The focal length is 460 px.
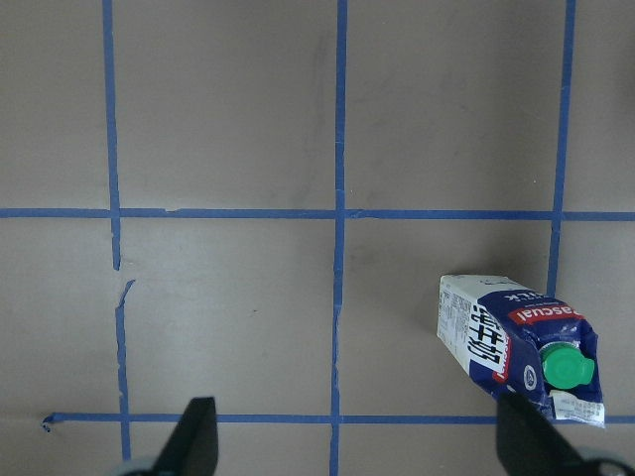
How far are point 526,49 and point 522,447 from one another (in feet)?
1.507

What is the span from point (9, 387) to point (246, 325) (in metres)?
0.285

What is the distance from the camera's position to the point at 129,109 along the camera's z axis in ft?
1.587

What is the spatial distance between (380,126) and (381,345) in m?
0.241

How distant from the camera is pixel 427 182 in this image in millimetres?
495

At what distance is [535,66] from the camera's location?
479 millimetres

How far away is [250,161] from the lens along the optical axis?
49.1cm

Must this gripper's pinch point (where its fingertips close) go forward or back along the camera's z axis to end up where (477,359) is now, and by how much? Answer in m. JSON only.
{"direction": "forward", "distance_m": 0.239}

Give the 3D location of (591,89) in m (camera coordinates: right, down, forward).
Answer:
(0.285, -0.156, 0.482)

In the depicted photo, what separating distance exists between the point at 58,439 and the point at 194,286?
9.81 inches

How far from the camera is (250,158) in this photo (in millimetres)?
491

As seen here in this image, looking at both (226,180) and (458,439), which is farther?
(458,439)

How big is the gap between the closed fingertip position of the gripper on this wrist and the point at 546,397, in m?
0.230

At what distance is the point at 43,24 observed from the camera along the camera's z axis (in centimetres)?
47.2

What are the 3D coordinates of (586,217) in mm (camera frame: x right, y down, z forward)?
(291, -22, 501)

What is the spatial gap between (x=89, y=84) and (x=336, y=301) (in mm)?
349

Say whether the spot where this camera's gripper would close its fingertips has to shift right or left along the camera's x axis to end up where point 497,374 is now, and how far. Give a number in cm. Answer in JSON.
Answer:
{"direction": "right", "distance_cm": 13.4}

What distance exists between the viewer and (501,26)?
0.473m

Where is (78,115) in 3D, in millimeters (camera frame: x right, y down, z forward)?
(-253, -129, 485)

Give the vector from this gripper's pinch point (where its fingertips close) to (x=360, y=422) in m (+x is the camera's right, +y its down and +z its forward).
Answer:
(0.036, 0.156, 0.372)

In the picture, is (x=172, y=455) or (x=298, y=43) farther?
(x=298, y=43)

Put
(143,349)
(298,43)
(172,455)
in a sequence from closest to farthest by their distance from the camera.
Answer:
1. (172,455)
2. (298,43)
3. (143,349)

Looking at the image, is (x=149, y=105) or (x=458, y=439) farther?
(x=458, y=439)

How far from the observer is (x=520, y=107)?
48.4 cm

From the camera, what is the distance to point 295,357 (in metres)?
0.522

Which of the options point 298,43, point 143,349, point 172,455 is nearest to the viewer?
point 172,455

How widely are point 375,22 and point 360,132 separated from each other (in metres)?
0.111
